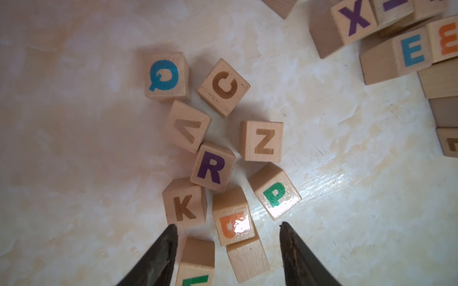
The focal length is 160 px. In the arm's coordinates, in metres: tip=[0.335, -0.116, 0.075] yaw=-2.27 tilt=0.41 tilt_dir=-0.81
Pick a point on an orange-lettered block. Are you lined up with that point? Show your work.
Orange-lettered block: pixel (234, 224)
Spot straight below the gripper: (224, 203)
Offset right in the picture ≈ 0.008 m
Offset up in the picture ≈ -0.016 m
Picture right, in the arm's axes = (cos(yaw), sin(yaw)) = (cos(-2.27), sin(-2.27)) = (-0.644, -0.765)
Picture up, in the arm's axes = (-sin(yaw), cos(yaw)) = (0.765, -0.644)
Move = offset right · picture right + offset up · picture up = 0.008 · (-0.644, -0.765) + (-0.016) · (0.765, -0.644) = (-0.017, 0.004) m
Target = tip + move = (0.335, -0.116) + (-0.017, 0.004) = (0.318, -0.112) m
Distance to move = √((-0.017)² + 0.004²) = 0.017 m
Lined up (within 0.02 m)? 0.017 < 0.02, so yes
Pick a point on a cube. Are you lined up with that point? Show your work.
Cube: pixel (274, 189)
Spot straight below the gripper: (224, 203)
Offset right in the picture ≈ 0.040 m
Offset up in the picture ≈ 0.011 m
Picture right, in the arm's axes = (cos(yaw), sin(yaw)) = (cos(-2.27), sin(-2.27)) = (-0.644, -0.765)
Picture up, in the arm's axes = (-sin(yaw), cos(yaw)) = (0.765, -0.644)
Move = offset right · picture right + offset up · picture up = 0.040 · (-0.644, -0.765) + 0.011 · (0.765, -0.644) = (-0.017, -0.038) m
Target = tip + move = (0.335, -0.116) + (-0.017, -0.038) = (0.318, -0.154) m
Distance to move = √((-0.017)² + (-0.038)²) = 0.042 m
Lined up (within 0.02 m)? 0.042 ≥ 0.02, so no
